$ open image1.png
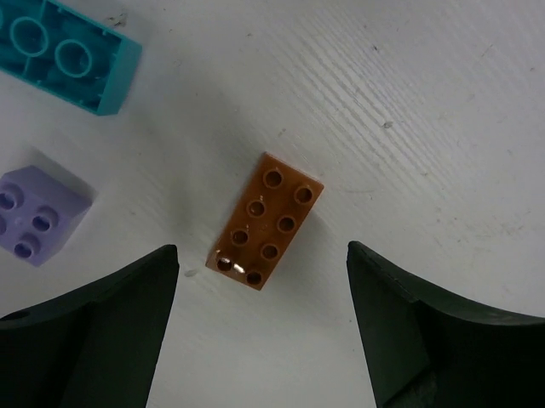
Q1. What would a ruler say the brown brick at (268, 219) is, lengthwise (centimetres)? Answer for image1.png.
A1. approx. 6cm

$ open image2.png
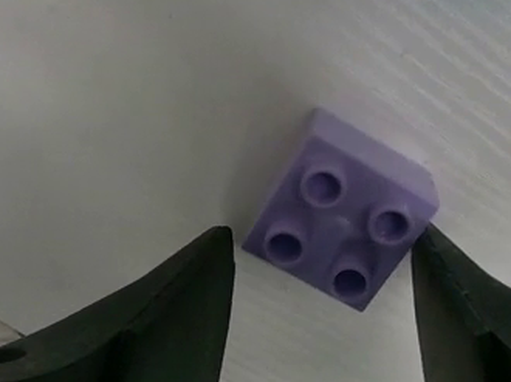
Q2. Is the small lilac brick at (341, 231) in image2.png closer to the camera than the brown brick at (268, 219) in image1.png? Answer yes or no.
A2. yes

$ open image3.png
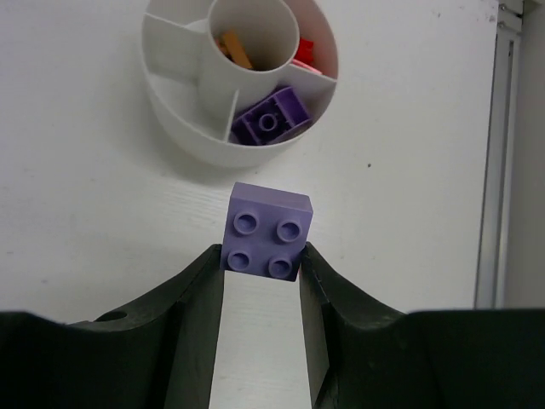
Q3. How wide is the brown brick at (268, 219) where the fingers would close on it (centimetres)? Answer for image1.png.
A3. approx. 3cm

